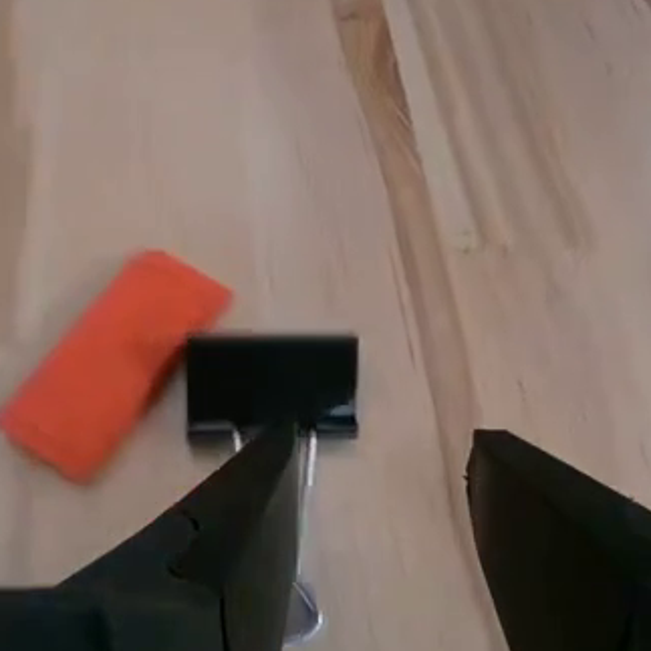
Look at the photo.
What vertical offset, in the gripper frame, lies between the black binder clip near (273, 381) and the gripper's approach axis?
=> Estimate: 0.005 meters up.
Which way and how far, on each of its three axes, should the hand travel to reach the small orange-red block near (111, 392)?
=> The move is 0.051 meters left, 0.003 meters up and 0.013 meters forward.
how much do we shift the wrist sideways to center the fingers on the black binder clip near (273, 381)
=> Roughly 0.021 meters left for the black binder clip near (273, 381).
What is the projected distance from the fingertips to the black binder clip near (273, 381) along the approach direction?
=> That'd be 0.015 meters.
